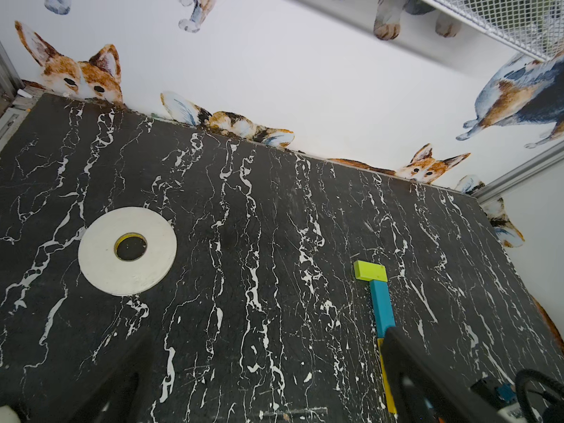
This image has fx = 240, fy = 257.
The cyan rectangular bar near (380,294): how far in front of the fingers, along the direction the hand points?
9.5 inches more.
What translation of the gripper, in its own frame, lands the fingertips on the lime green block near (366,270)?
In the end effector's own frame, reaching the lime green block near (366,270) takes a move of 7.0 inches right, 8.1 inches down and 10.8 inches forward.
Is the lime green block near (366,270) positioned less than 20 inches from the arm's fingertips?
Yes
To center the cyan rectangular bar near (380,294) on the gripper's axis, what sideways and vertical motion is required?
The gripper should go 7.7 inches right and 9.0 inches down.
